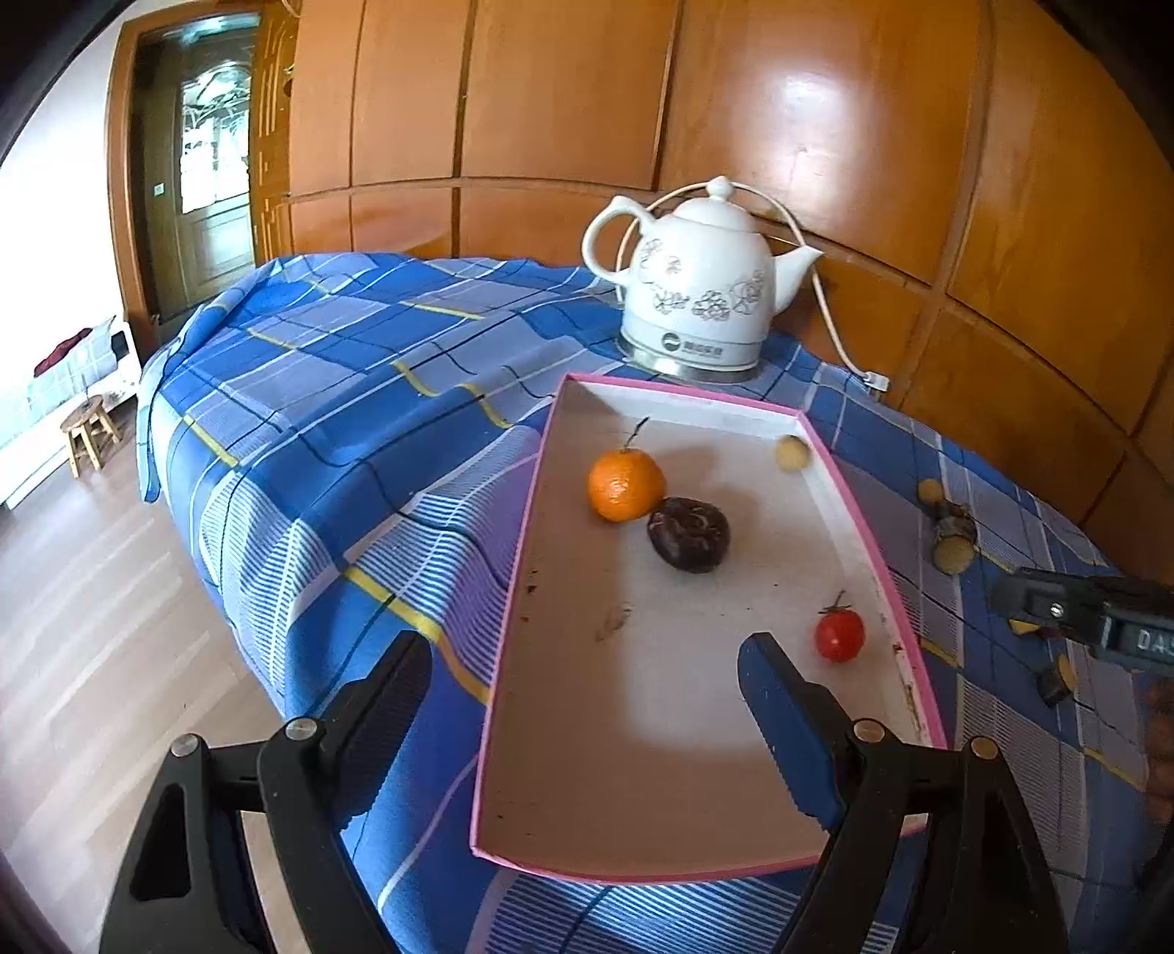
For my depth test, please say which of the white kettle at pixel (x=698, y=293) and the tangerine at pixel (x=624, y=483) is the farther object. The white kettle
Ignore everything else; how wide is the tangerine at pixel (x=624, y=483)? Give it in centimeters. Approx. 4.1 cm
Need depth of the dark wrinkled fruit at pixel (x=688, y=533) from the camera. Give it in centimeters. Approx. 21.0 cm
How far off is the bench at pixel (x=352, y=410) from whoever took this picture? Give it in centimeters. Approx. 29.8 cm
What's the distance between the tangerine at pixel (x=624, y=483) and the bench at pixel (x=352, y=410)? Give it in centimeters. Approx. 21.4 cm
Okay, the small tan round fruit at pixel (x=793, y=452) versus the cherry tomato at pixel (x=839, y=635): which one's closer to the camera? The cherry tomato
